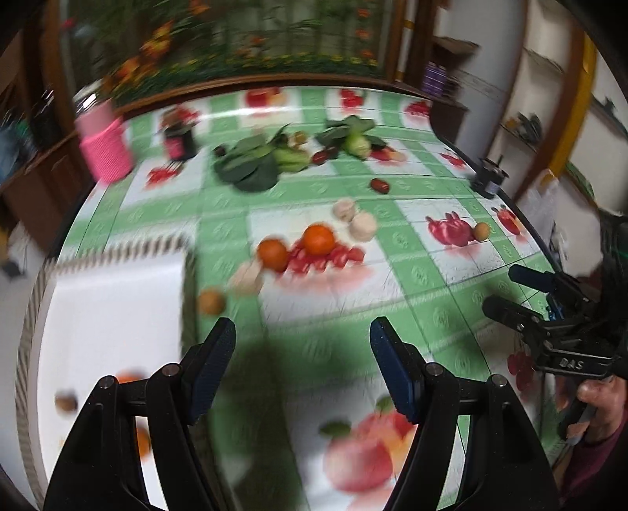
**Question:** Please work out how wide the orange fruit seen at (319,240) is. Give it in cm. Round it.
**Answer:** 3 centimeters

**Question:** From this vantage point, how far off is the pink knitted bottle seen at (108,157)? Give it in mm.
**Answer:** 274 millimeters

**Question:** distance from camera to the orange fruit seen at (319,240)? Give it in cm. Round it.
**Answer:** 22 centimeters

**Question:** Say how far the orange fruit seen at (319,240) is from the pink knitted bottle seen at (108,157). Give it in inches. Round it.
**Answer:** 14 inches

